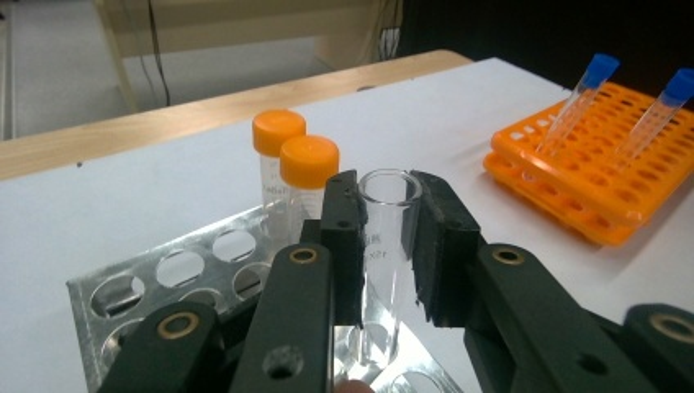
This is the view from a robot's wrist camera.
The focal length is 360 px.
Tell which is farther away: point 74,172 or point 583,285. Point 74,172.
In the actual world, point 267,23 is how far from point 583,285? 1.56 meters.
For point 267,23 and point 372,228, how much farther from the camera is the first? 1.40 meters.
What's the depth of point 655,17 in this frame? 0.85 meters.
